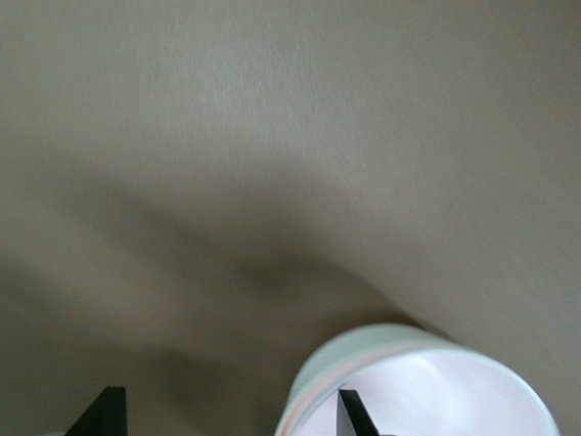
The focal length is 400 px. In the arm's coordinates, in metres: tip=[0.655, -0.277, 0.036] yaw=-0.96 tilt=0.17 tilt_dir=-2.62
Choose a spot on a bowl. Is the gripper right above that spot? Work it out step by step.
Bowl: at (459, 408)
Spot straight below the gripper: (238, 345)
Offset right in the image ≈ 0.112 m
Offset up in the image ≈ -0.030 m
Image right, in the arm's axes = (cos(yaw), sin(yaw)) = (cos(-0.96), sin(-0.96)) = (0.574, -0.819)
Image up, in the arm's axes = (-sin(yaw), cos(yaw)) = (0.819, 0.574)
Move = offset right × image right + offset up × image up = 0.112 × (0.574, -0.819) + (-0.030) × (0.819, 0.574) = (0.040, -0.109) m
Goal = tip + move = (0.655, -0.277) + (0.040, -0.109) = (0.695, -0.386) m
Distance to move = √(0.040² + (-0.109)²) = 0.116 m
Lined up (within 0.02 m)? 0.116 ≥ 0.02, so no
